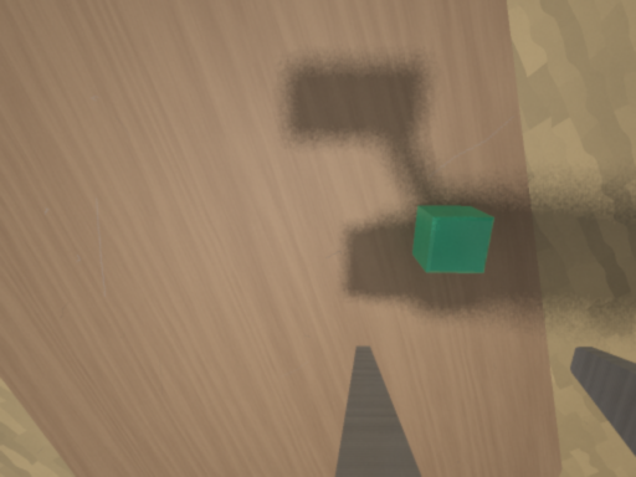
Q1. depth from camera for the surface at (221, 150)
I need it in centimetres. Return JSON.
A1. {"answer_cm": 16.7}

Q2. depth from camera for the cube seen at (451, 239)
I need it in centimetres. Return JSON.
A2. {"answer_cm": 14.9}

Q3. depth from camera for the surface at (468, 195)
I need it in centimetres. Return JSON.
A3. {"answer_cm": 17.1}

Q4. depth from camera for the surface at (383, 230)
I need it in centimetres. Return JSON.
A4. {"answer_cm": 17.8}

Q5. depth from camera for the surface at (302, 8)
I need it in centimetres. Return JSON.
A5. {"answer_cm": 14.6}

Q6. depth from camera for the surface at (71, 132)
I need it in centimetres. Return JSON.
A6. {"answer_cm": 16.5}

